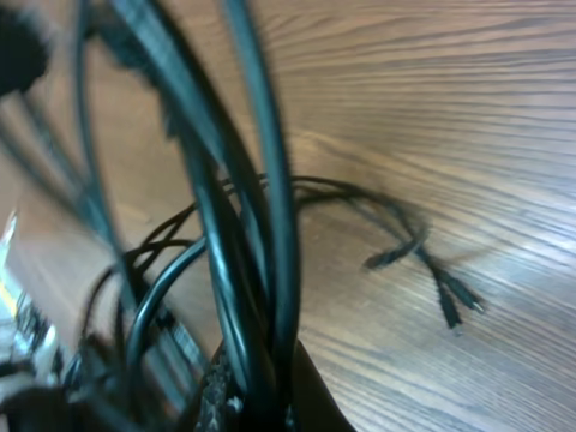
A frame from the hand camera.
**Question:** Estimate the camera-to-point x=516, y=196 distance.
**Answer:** 11 inches, roughly.

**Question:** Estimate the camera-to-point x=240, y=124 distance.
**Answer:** 18 inches, roughly.

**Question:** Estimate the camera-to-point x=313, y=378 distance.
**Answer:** 3 inches, roughly.

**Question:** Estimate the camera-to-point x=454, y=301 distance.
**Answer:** 12 inches, roughly.

